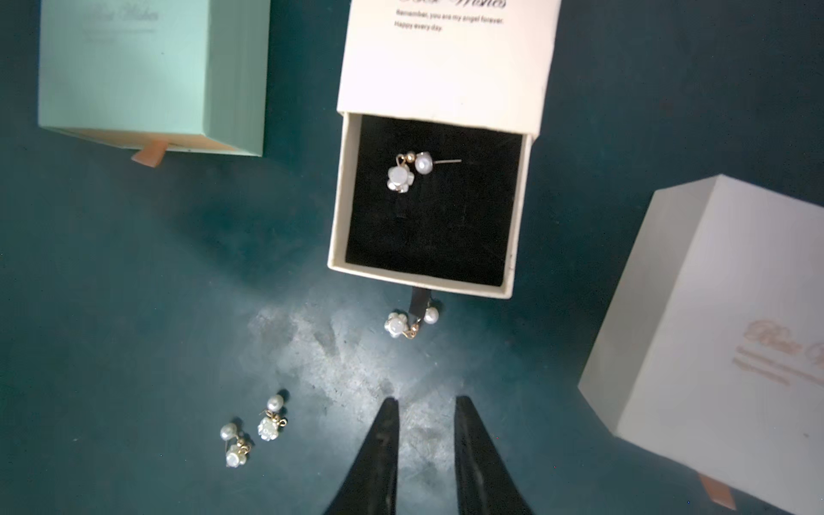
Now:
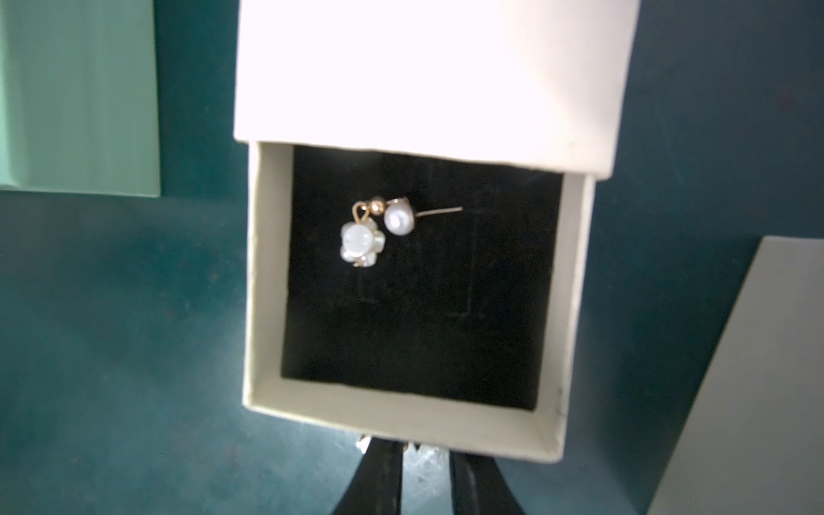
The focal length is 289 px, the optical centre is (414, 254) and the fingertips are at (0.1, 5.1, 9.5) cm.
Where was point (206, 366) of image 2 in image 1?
[283, 274]
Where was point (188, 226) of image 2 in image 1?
[279, 177]
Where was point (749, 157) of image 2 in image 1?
[646, 140]
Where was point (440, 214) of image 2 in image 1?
[448, 163]
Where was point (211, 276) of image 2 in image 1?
[291, 211]
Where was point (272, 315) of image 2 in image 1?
[344, 221]
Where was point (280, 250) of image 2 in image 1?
[351, 182]
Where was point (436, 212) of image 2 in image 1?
[445, 161]
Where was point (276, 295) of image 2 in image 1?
[347, 209]
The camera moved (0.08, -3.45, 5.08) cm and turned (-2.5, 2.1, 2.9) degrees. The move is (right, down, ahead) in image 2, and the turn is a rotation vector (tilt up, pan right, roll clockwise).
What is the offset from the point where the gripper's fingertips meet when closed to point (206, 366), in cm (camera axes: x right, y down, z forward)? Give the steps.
In image 1: (283, 274)
Lens distortion: small
With the camera's turn undone = (283, 274) rotated by (2.5, -2.1, -2.9) degrees = (271, 269)
Shift in y = 269 - 366 = -97 px
Pixels from centre = 269 - 254 = 15 px
Depth = (focal length × move down - pixels from centre × move ahead) / shift = (289 × (-3.45) - 15 × 5.08) / (-97) = (-997.05 - 76.2) / (-97) = -1073.25 / (-97) = 11.1 cm
Right of the camera ≈ -8.1 cm
Down from the camera ≈ 4.0 cm
Offset = (right, down, depth) - fingertips = (-8.1, 4.0, 11.1) - (0.1, 5.1, 9.5) = (-8.2, -1.1, 1.6) cm
Between the fingers? no
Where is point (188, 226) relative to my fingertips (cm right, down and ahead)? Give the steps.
In image 1: (279, 177)
Lens distortion: small
With the camera's turn undone = (279, 177) rotated by (2.5, -2.1, -2.9) degrees = (260, 169)
Shift in x = 260 - 188 = 72 px
Pixels from centre = 260 - 414 = -154 px
Depth = (focal length × move right - pixels from centre × move ahead) / shift = (289 × 0.08 - (-154) × 5.08) / 72 = (23.12 - (-782.32)) / 72 = 805.44 / 72 = 11.2 cm
Right of the camera = (x - centre x) × depth / focal length = (188 - 414) × 11.2 / 289 = -8.8 cm
Down from the camera = (y - centre y) × depth / focal length = (226 - 254) × 11.2 / 289 = -1.1 cm
Offset = (right, down, depth) - fingertips = (-8.8, -1.1, 11.2) - (0.1, 5.1, 9.5) = (-8.9, -6.2, 1.7) cm
Between the fingers? no
